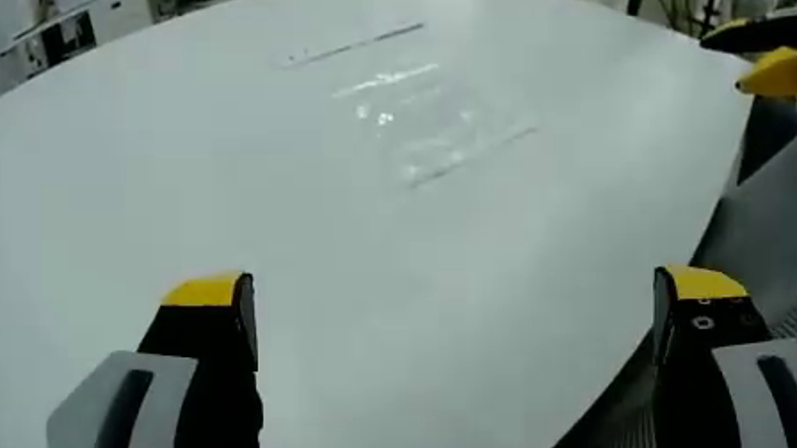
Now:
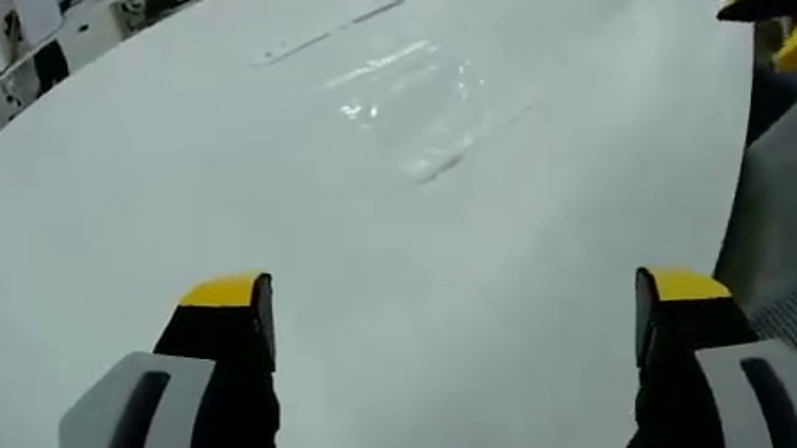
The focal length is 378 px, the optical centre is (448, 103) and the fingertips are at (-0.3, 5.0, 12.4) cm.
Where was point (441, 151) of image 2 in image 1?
[440, 164]
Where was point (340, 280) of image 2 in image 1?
[328, 268]
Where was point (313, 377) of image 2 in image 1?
[300, 368]
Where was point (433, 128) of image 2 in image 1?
[435, 143]
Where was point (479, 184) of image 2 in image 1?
[473, 199]
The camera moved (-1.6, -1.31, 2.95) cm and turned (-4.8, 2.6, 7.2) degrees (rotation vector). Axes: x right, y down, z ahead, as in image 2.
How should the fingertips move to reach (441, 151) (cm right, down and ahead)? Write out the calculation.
In image 1: (440, 164)
Lens distortion: small
With the camera's turn undone = (440, 164) rotated by (4.8, -2.6, -7.2) degrees = (429, 134)
Parallax in y = 134 - 151 = -17 px
Pixels from centre = 134 - 103 = 31 px
Depth = (focal length * move down - pixels from centre * move ahead) / parallax = (378 * (-1.31) - 31 * 2.95) / (-17) = (-495.18 - 91.45) / (-17) = -586.63 / (-17) = 34.5 cm
Right of the camera = (x - centre x) * depth / focal length = (441 - 448) * 34.5 / 378 = -0.6 cm
Down from the camera = (y - centre y) * depth / focal length = (151 - 103) * 34.5 / 378 = 4.4 cm
From the fingertips = (right, down, depth) - fingertips = (-0.6, 4.4, 34.5) - (-0.3, 5.0, 12.4) = (-0.3, -0.6, 22.1) cm
Between the fingers? no
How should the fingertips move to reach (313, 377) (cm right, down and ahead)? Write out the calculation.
In image 1: (300, 368)
Lens distortion: too large to triangulate
Depth ≈ 17.8 cm
Right of the camera ≈ -8.3 cm
Down from the camera ≈ 17.1 cm
From the fingertips = (right, down, depth) - fingertips = (-8.3, 17.1, 17.8) - (-0.3, 5.0, 12.4) = (-8.0, 12.1, 5.4) cm
Between the fingers? no
